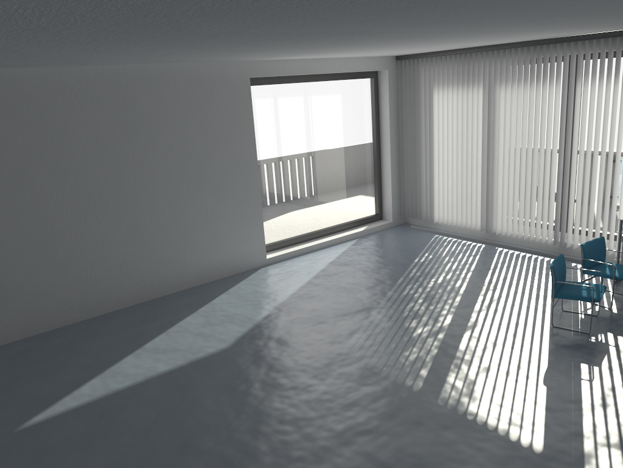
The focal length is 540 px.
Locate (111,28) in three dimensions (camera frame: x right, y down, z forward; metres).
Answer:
(-1.23, -1.26, 3.33)

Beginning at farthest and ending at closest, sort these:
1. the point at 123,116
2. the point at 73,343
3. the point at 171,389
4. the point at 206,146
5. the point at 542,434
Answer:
the point at 206,146
the point at 123,116
the point at 73,343
the point at 171,389
the point at 542,434

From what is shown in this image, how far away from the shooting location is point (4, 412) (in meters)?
5.11

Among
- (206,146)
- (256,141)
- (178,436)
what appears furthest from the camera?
(256,141)

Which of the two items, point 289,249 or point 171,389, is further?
point 289,249

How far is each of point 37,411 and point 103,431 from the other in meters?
0.86

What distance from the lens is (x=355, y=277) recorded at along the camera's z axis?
26.3 feet

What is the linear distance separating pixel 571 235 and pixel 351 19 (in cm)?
596

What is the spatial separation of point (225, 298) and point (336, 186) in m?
3.45

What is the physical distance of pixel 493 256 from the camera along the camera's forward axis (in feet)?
27.9

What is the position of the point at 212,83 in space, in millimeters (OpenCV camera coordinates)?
(-1425, -2157, 7727)

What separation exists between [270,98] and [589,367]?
6014mm

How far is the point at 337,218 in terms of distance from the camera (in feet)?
33.2

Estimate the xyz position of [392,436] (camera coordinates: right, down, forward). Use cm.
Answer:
(66, 164, 439)

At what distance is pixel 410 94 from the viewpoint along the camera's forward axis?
9.96 meters

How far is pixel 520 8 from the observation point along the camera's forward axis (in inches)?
149

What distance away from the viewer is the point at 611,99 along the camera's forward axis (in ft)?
25.3

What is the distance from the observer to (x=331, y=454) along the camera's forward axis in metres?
4.22

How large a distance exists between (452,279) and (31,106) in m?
5.86

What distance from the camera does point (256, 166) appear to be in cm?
843

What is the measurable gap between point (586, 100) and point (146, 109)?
6065 mm

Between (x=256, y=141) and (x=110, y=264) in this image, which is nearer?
(x=110, y=264)

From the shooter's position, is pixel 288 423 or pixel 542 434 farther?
pixel 288 423
